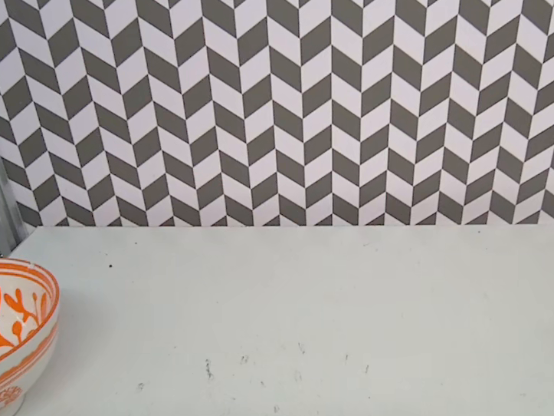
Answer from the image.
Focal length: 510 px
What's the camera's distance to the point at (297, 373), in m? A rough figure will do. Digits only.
0.31
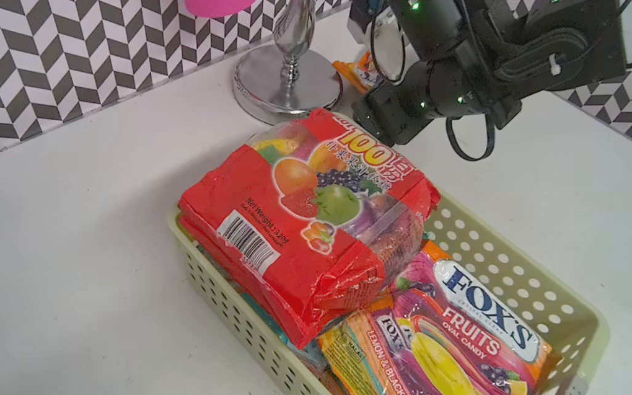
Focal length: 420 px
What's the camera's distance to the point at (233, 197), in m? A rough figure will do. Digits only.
0.31
